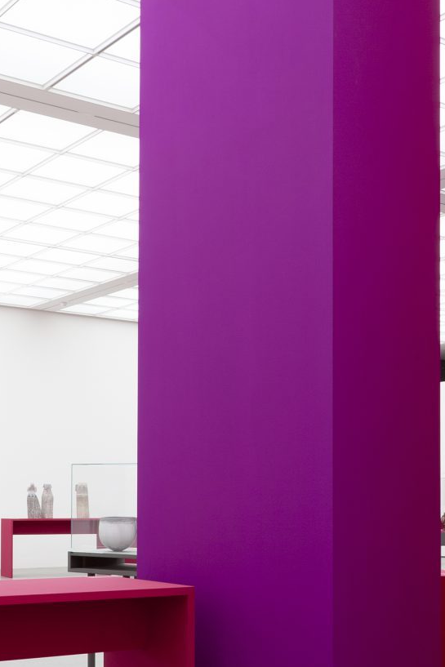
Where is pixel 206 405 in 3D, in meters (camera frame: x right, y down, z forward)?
(-0.05, 0.21, 2.99)

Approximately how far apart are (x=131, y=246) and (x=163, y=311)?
25.0 ft

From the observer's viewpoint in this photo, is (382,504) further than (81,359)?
No

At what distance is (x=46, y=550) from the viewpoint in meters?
14.0

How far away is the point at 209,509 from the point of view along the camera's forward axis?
2948 mm

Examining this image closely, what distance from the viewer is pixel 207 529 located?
2945 mm

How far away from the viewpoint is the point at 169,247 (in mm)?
3225

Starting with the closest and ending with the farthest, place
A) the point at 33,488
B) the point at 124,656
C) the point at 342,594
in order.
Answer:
the point at 342,594 → the point at 124,656 → the point at 33,488

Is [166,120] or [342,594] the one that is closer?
[342,594]

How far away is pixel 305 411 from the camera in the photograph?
8.71ft

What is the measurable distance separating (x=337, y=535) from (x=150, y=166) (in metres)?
1.42

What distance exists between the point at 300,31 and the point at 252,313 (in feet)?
2.45

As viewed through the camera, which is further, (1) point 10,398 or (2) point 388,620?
(1) point 10,398

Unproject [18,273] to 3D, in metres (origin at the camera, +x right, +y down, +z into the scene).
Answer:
(-2.38, -0.67, 11.97)

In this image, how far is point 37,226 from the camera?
33.1 feet

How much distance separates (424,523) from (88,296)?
34.9 ft

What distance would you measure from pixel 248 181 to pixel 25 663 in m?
4.13

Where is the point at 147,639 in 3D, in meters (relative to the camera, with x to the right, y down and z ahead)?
(-0.22, 0.91, 2.94)

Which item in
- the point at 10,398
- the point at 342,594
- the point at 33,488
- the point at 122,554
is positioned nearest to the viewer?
the point at 342,594

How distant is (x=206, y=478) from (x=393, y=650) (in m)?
0.73

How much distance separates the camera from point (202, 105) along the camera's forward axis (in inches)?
124

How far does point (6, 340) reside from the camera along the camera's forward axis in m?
13.8

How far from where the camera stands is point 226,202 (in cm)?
301
